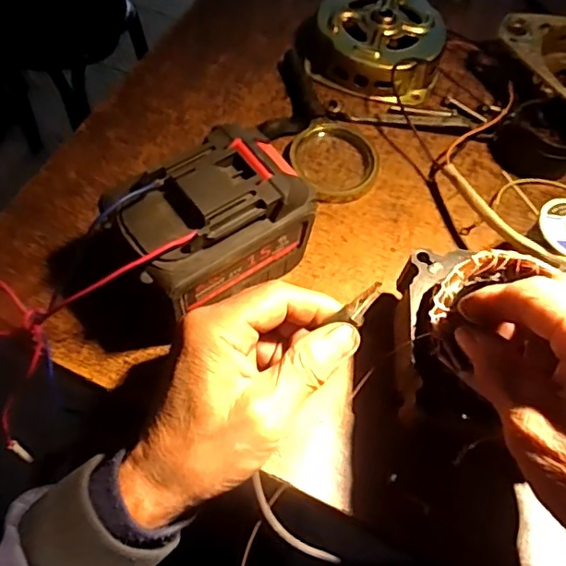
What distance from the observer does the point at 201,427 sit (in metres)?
0.261

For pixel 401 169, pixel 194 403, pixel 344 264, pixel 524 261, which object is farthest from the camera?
pixel 401 169

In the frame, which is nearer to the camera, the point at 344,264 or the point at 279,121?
the point at 344,264

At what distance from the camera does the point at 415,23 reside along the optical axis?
479 mm

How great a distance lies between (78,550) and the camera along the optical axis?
266mm

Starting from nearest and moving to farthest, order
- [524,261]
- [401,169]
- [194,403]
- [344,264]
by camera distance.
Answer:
[194,403] → [524,261] → [344,264] → [401,169]

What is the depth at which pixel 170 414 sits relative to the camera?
10.53 inches

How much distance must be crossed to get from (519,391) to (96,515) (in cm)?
20.1

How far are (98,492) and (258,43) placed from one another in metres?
0.397

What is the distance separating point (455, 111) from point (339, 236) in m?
0.159

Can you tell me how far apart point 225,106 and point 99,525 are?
1.065ft

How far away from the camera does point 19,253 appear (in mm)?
368

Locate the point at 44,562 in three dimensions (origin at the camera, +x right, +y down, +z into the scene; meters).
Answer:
(-0.114, 0.134, 0.267)

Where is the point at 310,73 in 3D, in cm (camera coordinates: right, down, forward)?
(2.4, -18.1, 47.9)

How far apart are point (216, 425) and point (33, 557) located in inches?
4.34

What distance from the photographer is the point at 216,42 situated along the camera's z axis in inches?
19.40

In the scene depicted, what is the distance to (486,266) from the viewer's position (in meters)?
0.316

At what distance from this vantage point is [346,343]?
276 millimetres

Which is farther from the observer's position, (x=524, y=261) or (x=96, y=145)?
(x=96, y=145)

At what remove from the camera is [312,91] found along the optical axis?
44.7cm

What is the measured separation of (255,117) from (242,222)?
0.181 m

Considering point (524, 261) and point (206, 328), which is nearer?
point (206, 328)

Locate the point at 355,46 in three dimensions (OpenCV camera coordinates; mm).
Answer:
(59, -193, 454)
